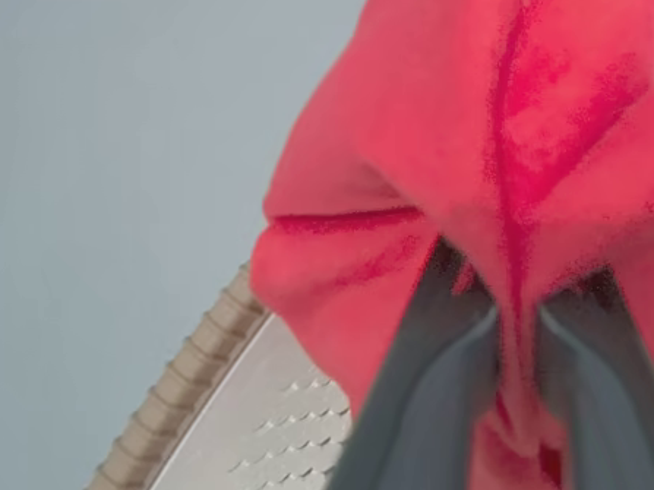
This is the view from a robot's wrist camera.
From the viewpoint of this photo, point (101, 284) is 14 in away.
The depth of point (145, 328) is 13 in.
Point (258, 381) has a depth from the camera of 8 in.
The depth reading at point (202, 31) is 14 in.
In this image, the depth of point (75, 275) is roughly 14 in.
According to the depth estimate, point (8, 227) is 14 in from the camera.
